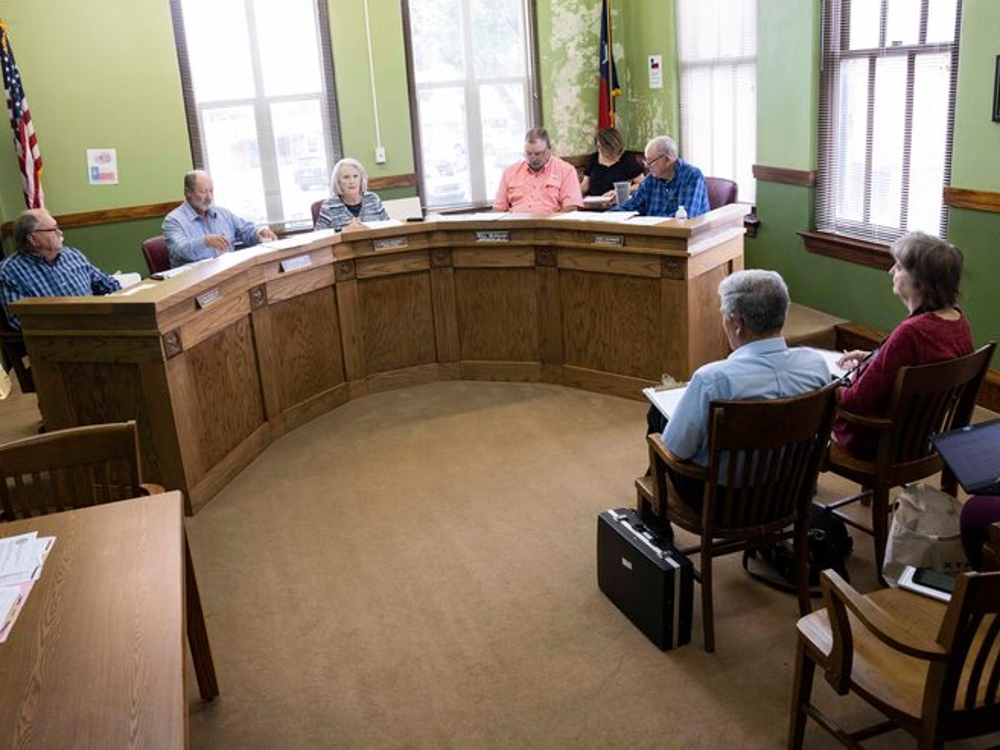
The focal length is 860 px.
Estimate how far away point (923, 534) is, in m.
2.668
